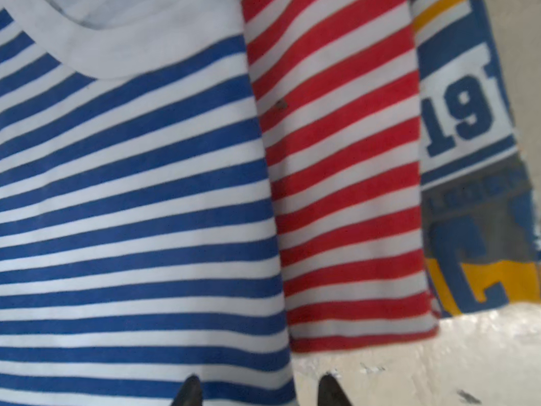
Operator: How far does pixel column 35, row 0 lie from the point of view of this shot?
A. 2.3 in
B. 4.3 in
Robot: B. 4.3 in
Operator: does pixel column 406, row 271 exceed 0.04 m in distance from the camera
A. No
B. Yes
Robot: B. Yes
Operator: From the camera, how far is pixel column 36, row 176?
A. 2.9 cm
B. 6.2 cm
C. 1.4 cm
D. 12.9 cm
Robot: D. 12.9 cm
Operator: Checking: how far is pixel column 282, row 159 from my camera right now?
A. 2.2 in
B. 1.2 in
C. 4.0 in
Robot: C. 4.0 in
